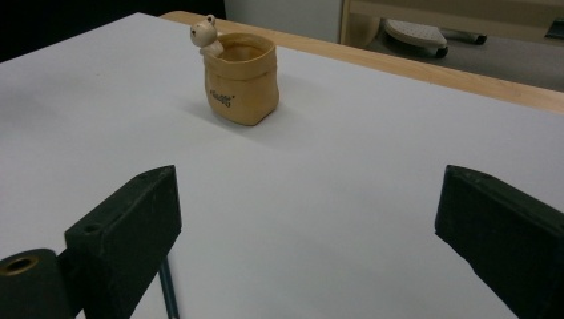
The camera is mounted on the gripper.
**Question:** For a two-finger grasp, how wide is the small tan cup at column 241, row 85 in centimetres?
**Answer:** Around 7.5 centimeters

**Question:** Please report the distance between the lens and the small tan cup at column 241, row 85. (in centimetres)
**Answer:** Around 28.5 centimeters

